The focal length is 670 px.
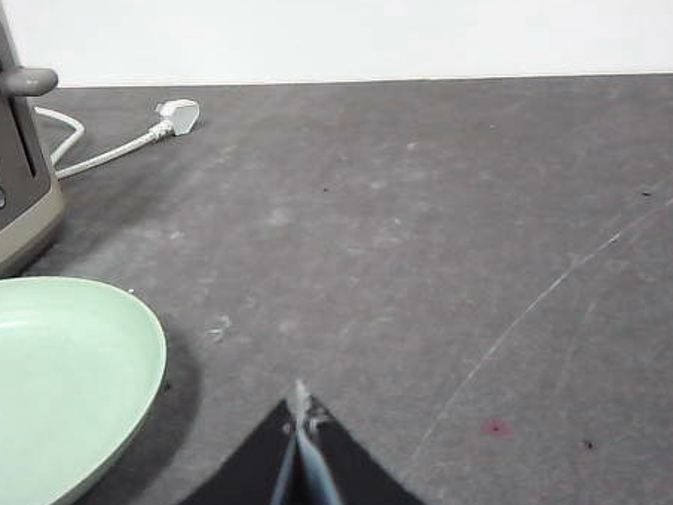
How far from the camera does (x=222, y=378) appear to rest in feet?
1.083

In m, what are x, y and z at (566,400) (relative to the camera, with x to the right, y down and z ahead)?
(0.103, 0.066, 0.303)

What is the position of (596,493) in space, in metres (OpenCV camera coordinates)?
(0.099, 0.092, 0.258)

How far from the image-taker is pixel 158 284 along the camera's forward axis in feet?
1.357

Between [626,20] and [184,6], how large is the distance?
0.460m

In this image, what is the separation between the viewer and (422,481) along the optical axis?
0.877ft

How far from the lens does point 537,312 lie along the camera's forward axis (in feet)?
1.188

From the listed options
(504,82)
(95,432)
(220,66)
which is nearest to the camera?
(95,432)

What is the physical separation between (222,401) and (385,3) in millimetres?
531

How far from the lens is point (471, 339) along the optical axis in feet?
1.137

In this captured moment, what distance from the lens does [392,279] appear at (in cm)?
40.1

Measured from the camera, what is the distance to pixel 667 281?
0.379 m

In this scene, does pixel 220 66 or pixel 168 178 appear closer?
pixel 168 178

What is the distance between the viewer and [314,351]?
13.61 inches

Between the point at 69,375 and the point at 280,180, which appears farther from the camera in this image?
the point at 280,180

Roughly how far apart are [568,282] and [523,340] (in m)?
0.061

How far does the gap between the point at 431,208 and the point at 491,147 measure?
0.121 m
